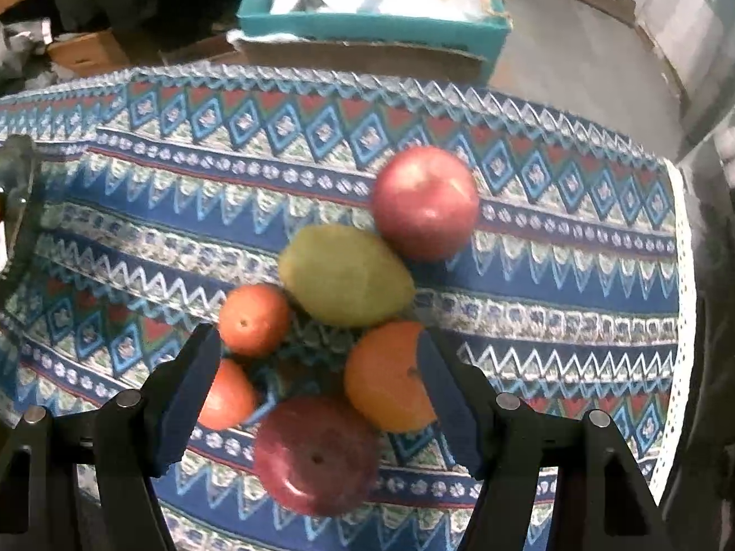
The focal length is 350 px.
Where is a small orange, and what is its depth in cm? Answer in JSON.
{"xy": [253, 320], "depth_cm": 19.5}
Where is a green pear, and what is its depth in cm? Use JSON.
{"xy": [345, 275], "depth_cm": 18.8}
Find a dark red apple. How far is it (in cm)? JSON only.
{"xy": [317, 454], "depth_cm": 14.9}
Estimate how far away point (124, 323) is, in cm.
23.3
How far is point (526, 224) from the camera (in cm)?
23.5
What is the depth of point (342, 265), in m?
0.189
